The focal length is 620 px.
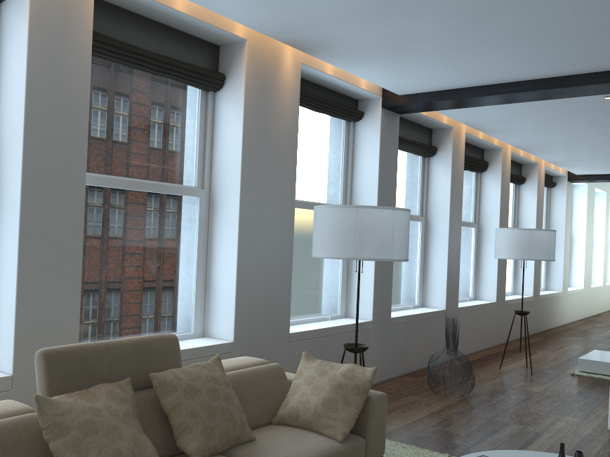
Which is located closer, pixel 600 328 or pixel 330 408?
pixel 330 408

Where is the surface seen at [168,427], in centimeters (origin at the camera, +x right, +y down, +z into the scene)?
(-67, 98, 305)

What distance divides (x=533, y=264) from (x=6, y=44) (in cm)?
944

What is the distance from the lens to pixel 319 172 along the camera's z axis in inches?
246

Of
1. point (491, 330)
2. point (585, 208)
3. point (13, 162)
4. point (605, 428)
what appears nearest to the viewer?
point (13, 162)

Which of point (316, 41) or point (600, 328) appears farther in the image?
point (600, 328)

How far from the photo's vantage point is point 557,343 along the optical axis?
993cm

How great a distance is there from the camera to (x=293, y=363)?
17.6 ft

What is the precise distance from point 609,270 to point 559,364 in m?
10.3

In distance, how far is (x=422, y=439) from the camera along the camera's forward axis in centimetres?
472

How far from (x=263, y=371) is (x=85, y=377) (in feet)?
3.99

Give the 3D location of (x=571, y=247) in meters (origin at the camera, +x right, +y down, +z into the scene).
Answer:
(6.01, 0.42, 14.05)

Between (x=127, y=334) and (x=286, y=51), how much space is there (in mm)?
2615

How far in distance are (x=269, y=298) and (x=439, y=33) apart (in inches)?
95.2

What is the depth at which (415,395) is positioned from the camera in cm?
609

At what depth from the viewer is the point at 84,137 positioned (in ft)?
12.1

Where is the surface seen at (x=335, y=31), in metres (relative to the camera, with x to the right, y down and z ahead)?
(0.22, -1.43, 4.51)

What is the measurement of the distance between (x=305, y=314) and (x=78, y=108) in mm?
3145

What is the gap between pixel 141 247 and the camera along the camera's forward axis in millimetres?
4451

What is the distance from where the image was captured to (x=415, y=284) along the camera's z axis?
7.95 meters

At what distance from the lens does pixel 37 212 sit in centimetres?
346

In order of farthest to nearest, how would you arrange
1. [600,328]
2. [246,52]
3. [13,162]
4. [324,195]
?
[600,328]
[324,195]
[246,52]
[13,162]
